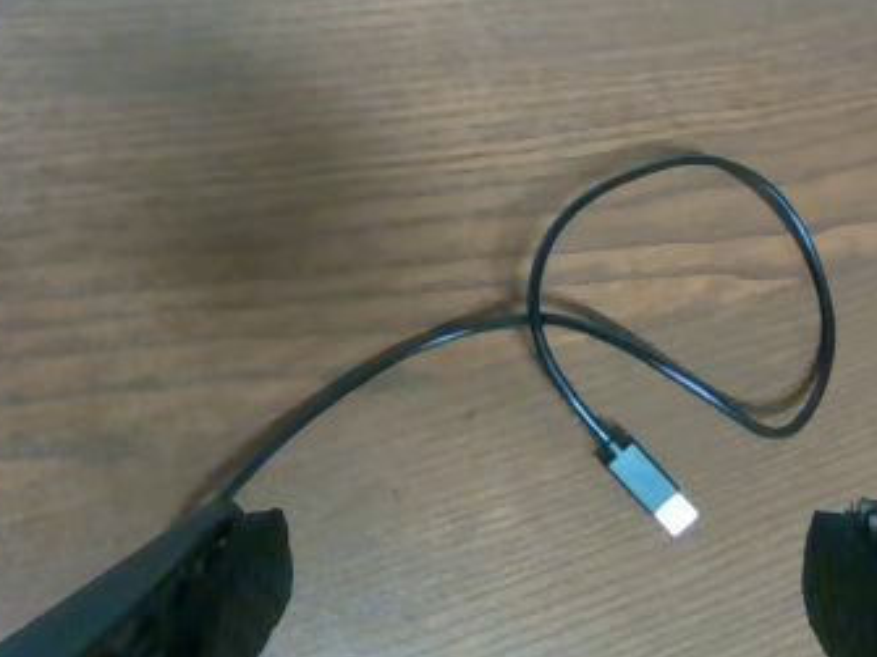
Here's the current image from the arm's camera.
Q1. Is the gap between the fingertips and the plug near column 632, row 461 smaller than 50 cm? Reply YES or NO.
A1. YES

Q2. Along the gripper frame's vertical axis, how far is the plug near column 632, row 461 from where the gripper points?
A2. 13.7 cm down

